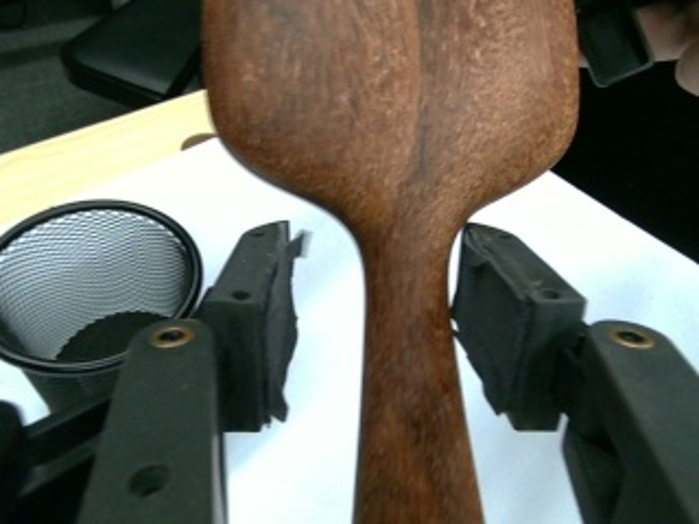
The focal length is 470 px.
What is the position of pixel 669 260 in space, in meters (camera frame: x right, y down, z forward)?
(0.292, -0.001, 0.432)

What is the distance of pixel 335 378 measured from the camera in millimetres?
294

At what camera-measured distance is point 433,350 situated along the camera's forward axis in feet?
0.292

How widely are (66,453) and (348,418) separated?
0.748 ft

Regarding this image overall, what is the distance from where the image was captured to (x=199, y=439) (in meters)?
0.055

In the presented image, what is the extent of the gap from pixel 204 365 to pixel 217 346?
0.039 feet

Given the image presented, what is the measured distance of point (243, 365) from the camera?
3.18 inches

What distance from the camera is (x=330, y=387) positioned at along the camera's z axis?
29.0 cm

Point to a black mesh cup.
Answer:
(84, 287)

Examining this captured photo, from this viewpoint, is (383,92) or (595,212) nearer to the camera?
(383,92)

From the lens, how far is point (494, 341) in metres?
0.091

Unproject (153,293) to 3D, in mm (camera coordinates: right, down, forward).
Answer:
(-113, 18, 272)

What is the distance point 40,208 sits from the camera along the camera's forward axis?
356 millimetres

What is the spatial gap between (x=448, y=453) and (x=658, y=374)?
0.036 m

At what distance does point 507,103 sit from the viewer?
97mm

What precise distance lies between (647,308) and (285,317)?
0.390 metres

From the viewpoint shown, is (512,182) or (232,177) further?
(232,177)

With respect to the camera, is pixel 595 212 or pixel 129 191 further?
pixel 595 212
